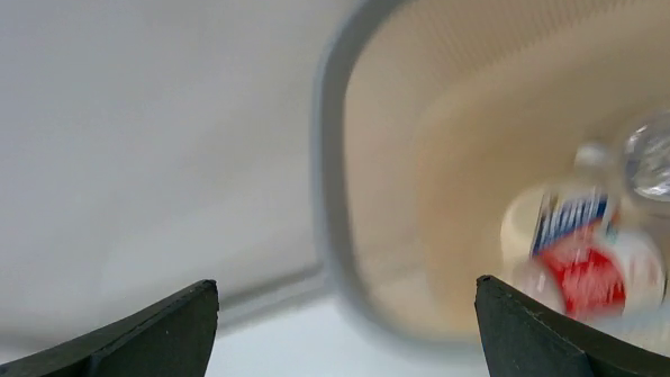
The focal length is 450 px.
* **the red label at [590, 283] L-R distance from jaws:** right: 16.6 cm
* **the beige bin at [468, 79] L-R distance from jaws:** right: 8.7 cm
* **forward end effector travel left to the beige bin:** 22.2 cm
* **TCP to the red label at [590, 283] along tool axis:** 8.8 cm
